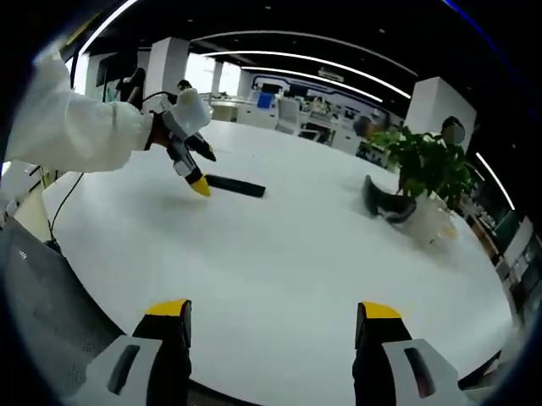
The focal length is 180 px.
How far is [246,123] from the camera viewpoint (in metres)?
2.405

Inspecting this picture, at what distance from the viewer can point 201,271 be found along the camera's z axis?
223 mm

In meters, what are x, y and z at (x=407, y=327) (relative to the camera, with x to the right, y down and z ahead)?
(0.221, 0.181, 0.187)

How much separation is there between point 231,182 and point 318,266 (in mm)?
266

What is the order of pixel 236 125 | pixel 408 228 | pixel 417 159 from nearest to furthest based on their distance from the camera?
1. pixel 417 159
2. pixel 408 228
3. pixel 236 125

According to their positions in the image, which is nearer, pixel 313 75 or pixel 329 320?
pixel 329 320

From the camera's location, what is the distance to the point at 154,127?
0.721 feet

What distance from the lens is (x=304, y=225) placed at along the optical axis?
34.6 cm

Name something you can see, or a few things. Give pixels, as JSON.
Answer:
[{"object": "white sleeve", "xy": [80, 131]}]

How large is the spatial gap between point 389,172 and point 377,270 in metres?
0.908

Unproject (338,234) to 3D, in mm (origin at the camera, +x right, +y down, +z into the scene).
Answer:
(133, 35, 344)

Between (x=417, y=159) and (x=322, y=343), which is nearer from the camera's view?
(x=322, y=343)

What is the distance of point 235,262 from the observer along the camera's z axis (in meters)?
0.248

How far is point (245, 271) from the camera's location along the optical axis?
0.239 m

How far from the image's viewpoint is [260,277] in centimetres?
23.7

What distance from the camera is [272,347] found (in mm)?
162

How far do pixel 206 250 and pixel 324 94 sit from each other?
18.593ft

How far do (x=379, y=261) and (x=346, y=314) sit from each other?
0.151 meters
